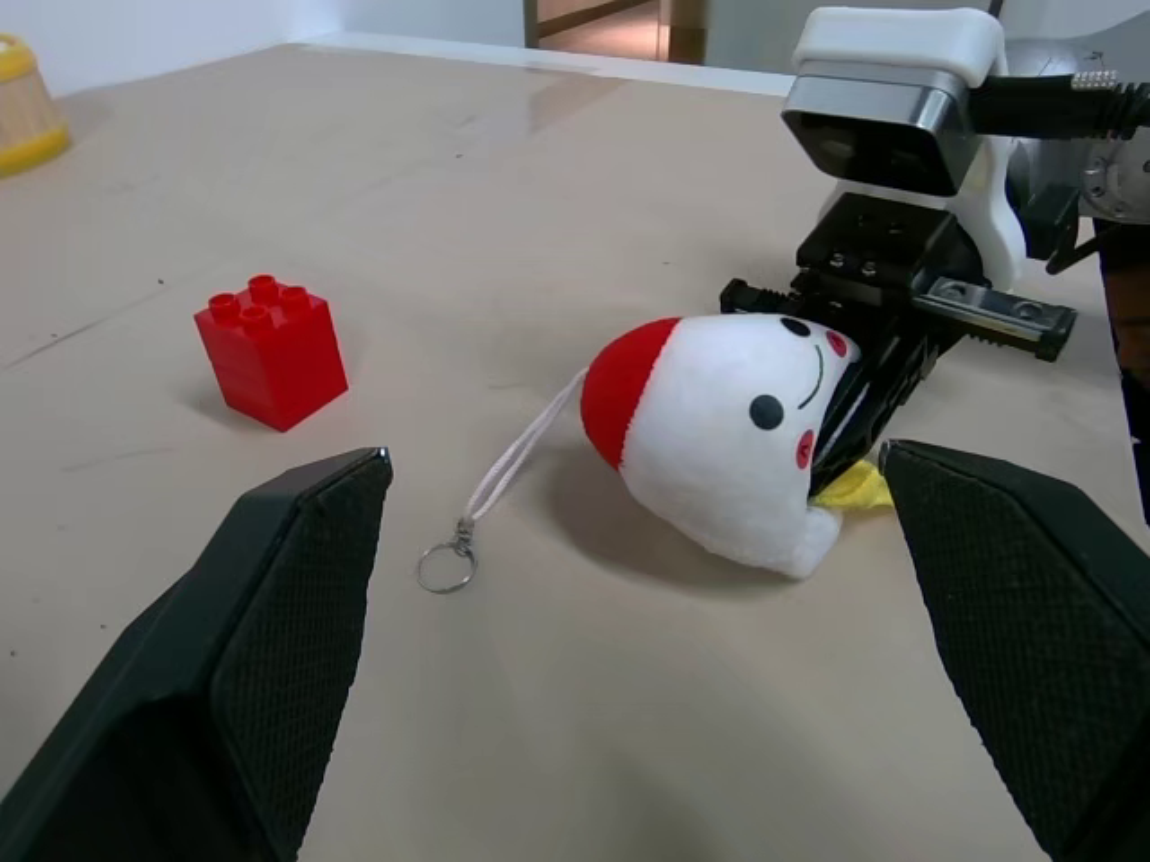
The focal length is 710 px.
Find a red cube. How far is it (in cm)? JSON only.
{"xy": [270, 333], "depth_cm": 21.3}
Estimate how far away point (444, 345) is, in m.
0.28
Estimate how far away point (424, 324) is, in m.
0.29
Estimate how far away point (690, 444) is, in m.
0.17
